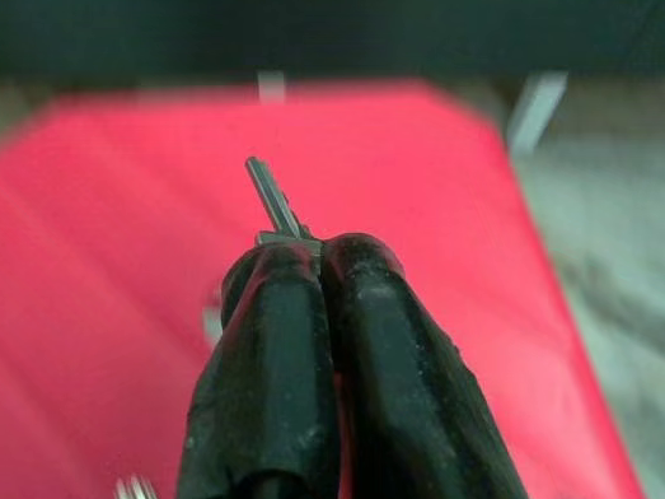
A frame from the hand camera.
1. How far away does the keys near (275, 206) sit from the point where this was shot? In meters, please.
0.121 meters
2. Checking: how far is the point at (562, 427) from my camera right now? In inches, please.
7.3 inches
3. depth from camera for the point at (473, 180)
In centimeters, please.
23.4 centimeters
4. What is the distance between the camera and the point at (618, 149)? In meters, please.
0.850 meters
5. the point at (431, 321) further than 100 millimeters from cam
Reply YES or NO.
NO
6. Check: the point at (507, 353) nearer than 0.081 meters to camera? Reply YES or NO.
NO
